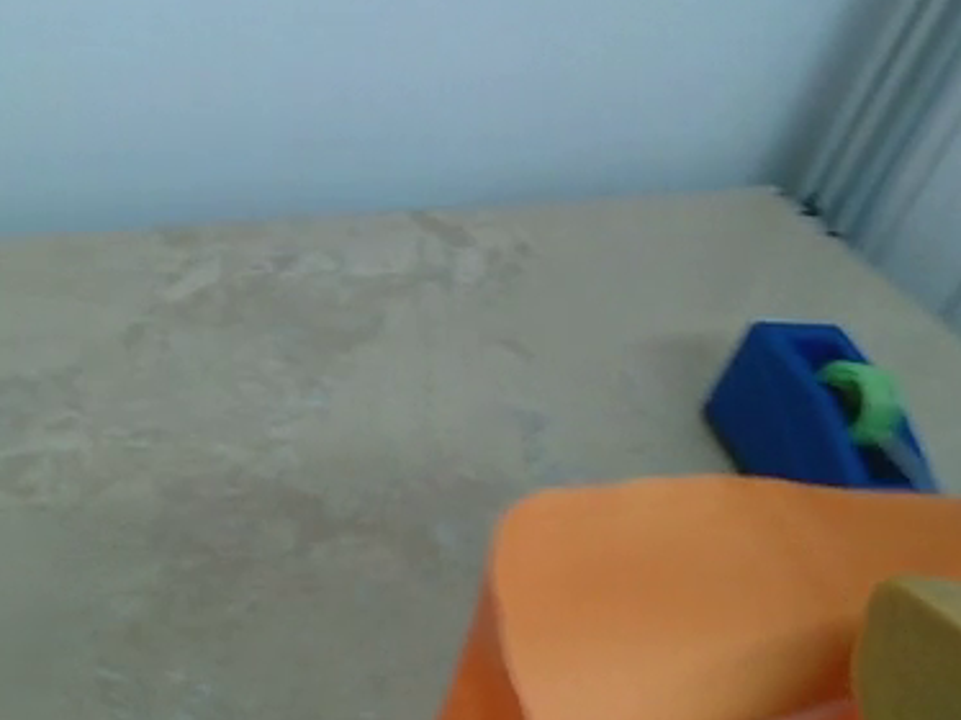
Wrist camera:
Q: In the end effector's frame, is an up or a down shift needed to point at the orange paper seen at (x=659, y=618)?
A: down
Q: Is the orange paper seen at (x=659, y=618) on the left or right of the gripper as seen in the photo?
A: right
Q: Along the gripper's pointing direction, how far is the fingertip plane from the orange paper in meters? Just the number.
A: 0.082
